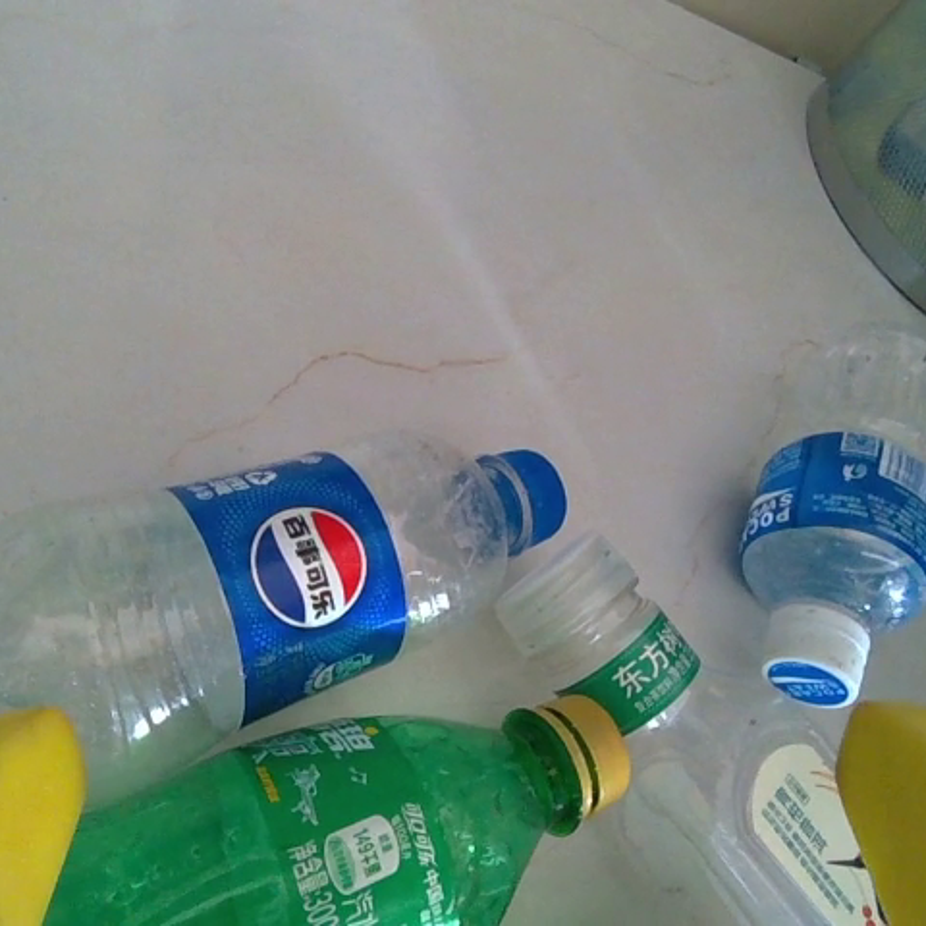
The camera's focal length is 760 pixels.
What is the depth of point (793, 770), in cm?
19.6
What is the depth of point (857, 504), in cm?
25.1
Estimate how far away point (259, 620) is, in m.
0.16
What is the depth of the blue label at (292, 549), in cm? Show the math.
Physical span ≈ 5.3 cm
Opposite edges: (266, 466), (334, 683)
Span in pixels = √((334 − 266)² + (683 − 466)²) = 227 px
Distance = focal length × physical span ÷ span in pixels = 760 × 5.3 ÷ 227 = 17.7 cm
